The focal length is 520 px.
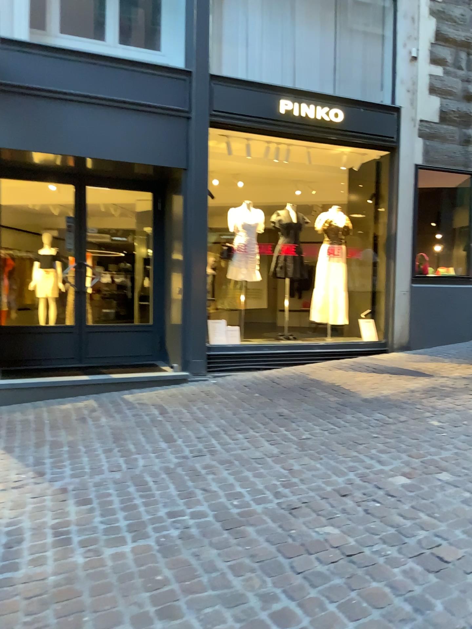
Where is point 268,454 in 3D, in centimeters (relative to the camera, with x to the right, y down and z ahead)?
(21, 92, 326)

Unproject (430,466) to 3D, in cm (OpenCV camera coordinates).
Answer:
(107, 87, 287)

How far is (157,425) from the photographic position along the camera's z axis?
4020 millimetres

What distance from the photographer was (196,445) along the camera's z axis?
352 cm

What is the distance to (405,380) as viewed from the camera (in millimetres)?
4953

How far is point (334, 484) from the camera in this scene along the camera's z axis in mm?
2754

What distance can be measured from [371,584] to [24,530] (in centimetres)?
153

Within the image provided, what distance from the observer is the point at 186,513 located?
2.48m

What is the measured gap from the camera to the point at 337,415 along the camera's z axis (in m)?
4.05

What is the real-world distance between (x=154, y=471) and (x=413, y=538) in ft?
4.91

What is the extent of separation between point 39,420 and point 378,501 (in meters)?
2.85

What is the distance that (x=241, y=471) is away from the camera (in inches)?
118

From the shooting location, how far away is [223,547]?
84.6 inches

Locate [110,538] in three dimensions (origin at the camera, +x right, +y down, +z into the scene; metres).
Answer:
(-0.54, 1.00, 2.28)

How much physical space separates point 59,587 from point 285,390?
3241 millimetres

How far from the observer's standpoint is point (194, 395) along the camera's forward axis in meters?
4.95
